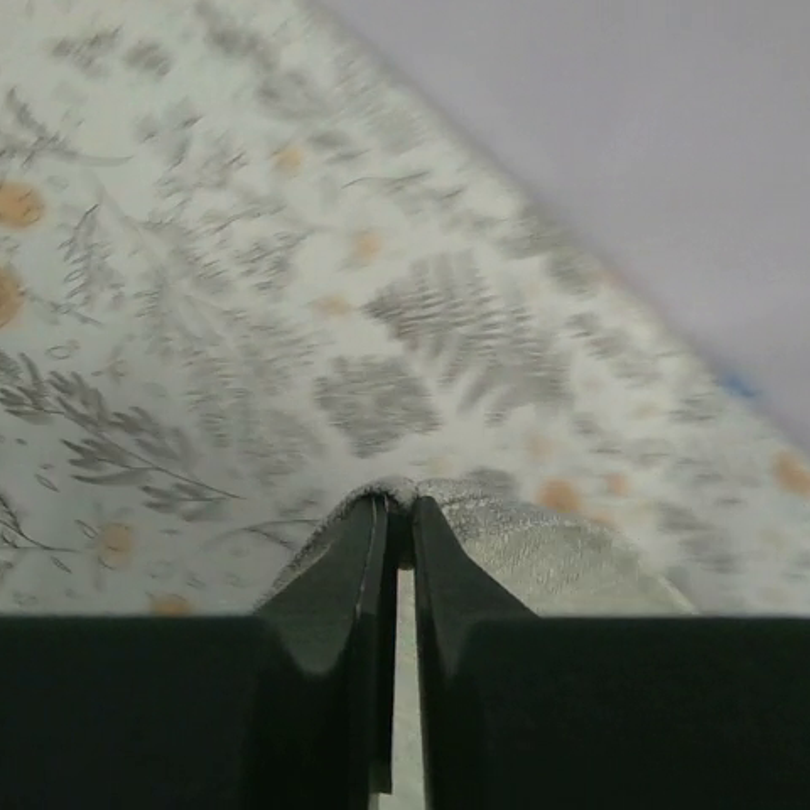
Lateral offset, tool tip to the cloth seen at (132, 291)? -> Something like 11.5 centimeters left.
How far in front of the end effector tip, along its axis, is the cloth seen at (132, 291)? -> The cloth seen at (132, 291): 15.2 centimeters.
